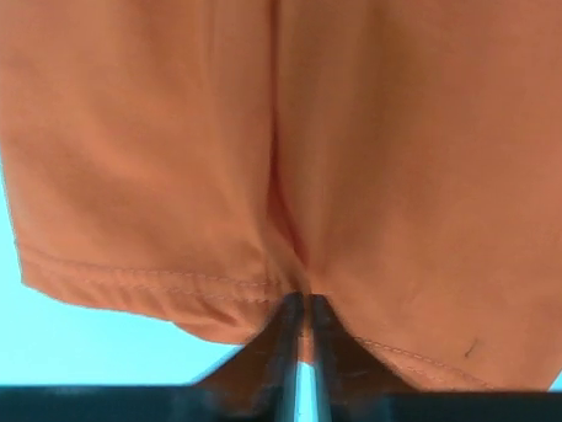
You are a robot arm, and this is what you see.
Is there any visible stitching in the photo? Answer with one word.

Yes

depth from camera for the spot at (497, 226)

14.0 centimetres

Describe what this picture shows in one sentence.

A dark two-fingered gripper is at the lower edge of a folded orange cloth with stitched edges, which lies on a light blue surface.

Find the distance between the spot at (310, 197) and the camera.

14.0 centimetres

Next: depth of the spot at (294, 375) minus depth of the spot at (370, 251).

-6.8 centimetres

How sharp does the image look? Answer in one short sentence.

The image is somewhat soft and blurry, especially around the dark gripper tips.

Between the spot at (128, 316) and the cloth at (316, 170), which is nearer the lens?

The cloth at (316, 170)

